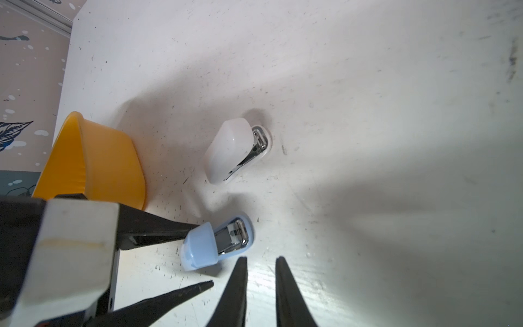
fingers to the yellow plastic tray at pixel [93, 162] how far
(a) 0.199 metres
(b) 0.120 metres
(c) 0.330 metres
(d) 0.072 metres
a
